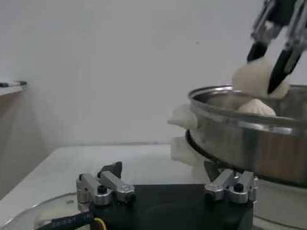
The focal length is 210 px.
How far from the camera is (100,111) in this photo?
67.8cm

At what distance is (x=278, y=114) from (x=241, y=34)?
1.004 feet

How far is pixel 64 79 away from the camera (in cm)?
65.3

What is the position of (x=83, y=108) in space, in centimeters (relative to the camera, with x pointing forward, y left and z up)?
(67.7, 23.1, 2.2)

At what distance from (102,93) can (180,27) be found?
1.030 feet

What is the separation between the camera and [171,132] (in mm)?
697

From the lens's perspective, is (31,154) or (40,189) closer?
(40,189)

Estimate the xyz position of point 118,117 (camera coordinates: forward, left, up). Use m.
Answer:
(0.684, 0.114, -0.007)

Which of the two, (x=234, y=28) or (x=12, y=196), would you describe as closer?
(x=12, y=196)

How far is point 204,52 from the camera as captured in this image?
62.6 centimetres

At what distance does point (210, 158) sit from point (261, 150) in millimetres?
67

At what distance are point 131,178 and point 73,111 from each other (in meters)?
0.33

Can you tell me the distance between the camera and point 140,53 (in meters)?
0.63

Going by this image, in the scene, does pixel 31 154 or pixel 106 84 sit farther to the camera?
pixel 31 154

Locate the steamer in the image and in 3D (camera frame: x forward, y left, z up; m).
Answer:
[277,135], at (0.210, -0.127, -0.021)

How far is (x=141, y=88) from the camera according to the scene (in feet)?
2.16

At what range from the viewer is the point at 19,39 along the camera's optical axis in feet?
2.04

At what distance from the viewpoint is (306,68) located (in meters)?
0.64
